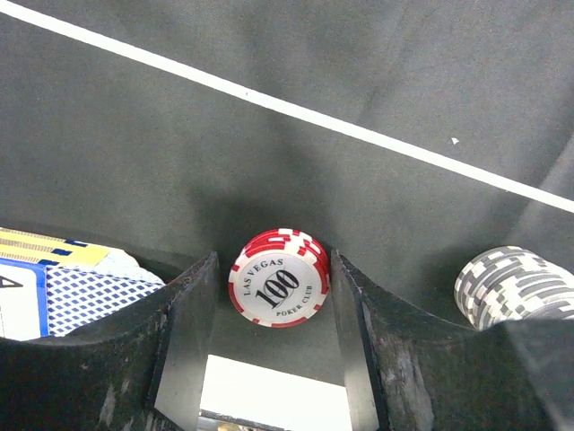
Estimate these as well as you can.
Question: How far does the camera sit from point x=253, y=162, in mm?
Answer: 136

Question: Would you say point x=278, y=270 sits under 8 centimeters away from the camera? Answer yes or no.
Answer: no

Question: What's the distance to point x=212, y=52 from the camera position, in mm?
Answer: 121

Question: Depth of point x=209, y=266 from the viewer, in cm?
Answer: 13

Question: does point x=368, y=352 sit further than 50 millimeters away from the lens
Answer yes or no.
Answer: yes

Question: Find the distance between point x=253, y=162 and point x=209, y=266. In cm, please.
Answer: 4

